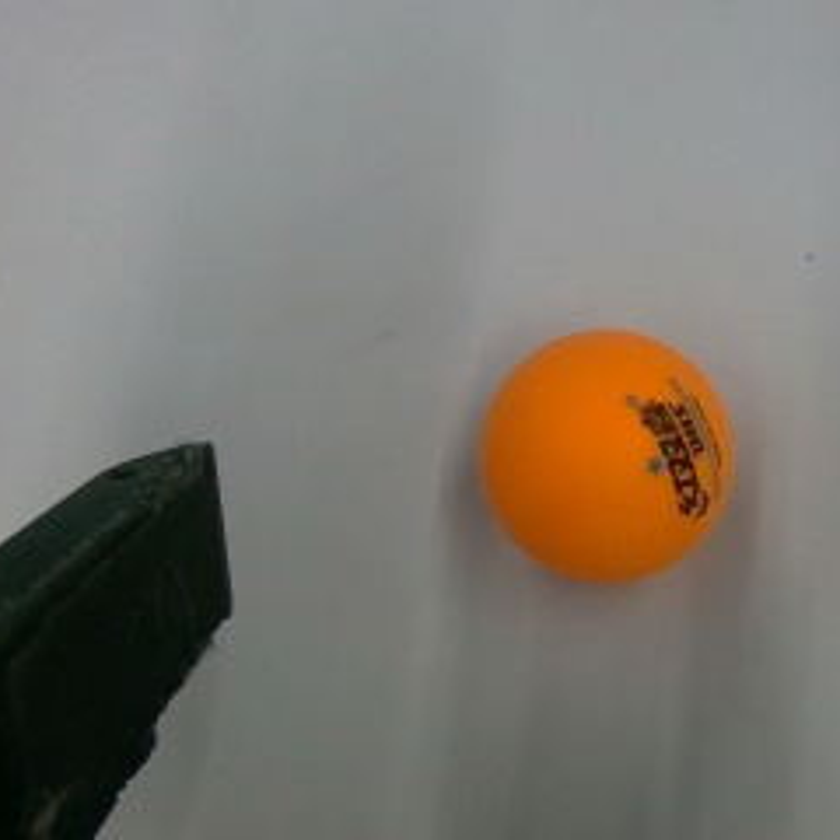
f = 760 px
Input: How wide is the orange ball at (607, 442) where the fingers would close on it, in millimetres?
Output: ~38 millimetres
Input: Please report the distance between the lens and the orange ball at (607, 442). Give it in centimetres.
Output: ~10.6 centimetres
